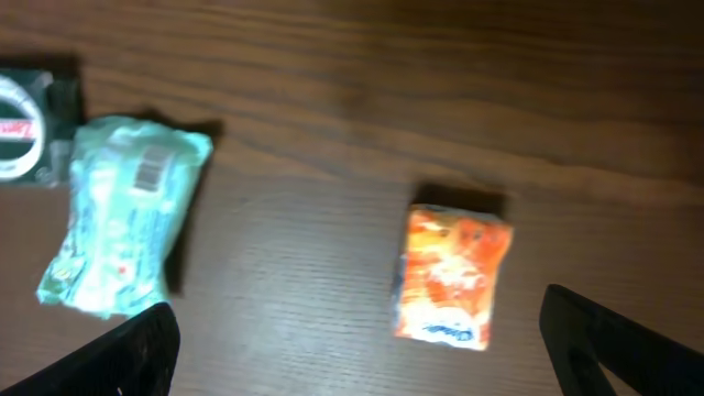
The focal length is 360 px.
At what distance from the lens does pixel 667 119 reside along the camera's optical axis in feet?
0.642

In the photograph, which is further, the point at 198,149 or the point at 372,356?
the point at 372,356

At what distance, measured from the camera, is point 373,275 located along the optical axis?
0.725 feet

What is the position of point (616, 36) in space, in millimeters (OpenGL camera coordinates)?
(144, 86, -190)

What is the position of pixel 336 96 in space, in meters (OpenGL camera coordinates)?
(-0.007, 0.057, -0.204)

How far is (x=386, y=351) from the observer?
0.229 m

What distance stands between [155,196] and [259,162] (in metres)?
0.059

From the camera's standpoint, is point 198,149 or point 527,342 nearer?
point 198,149

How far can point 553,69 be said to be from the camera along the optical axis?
0.195 metres

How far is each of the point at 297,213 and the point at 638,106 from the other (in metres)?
0.202

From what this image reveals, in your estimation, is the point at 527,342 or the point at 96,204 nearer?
the point at 96,204

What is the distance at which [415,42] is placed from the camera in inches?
7.74

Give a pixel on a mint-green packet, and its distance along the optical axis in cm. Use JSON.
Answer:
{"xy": [122, 221], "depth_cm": 19.0}

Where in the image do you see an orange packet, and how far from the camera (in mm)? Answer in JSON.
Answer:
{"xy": [453, 276], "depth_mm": 186}

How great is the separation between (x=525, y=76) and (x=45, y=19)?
27.7 centimetres

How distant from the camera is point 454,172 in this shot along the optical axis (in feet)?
0.680

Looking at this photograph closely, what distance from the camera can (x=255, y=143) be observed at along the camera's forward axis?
21.1 cm

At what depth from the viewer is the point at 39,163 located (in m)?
0.195

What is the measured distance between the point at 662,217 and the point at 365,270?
0.575ft

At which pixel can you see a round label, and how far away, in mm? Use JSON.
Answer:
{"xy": [28, 110], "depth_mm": 189}
